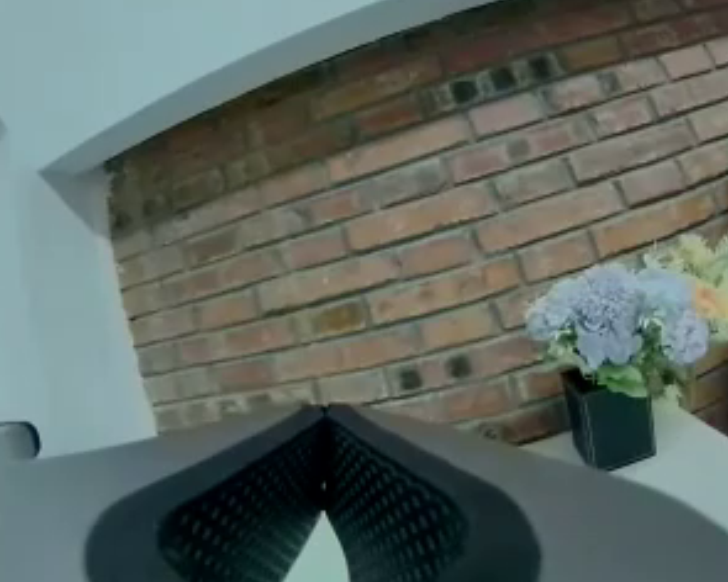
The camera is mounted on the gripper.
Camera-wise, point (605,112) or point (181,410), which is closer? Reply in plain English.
Looks like point (605,112).
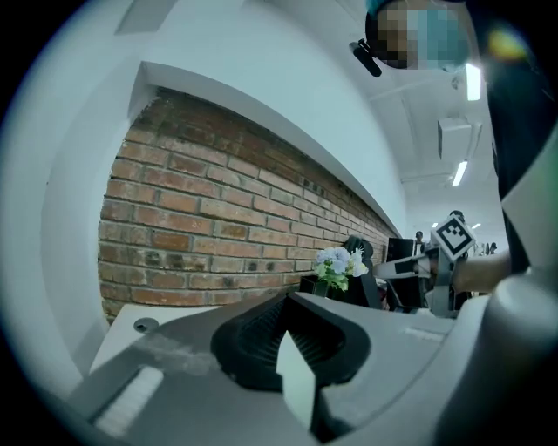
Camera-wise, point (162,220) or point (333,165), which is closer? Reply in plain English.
Looks like point (162,220).
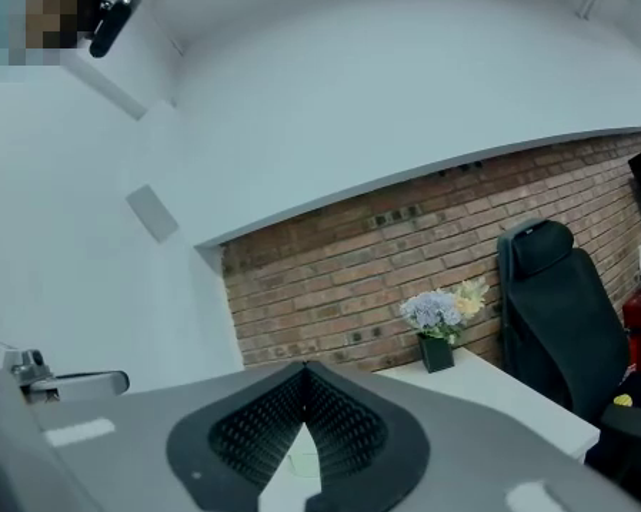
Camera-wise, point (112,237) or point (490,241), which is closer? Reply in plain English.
Looks like point (112,237).
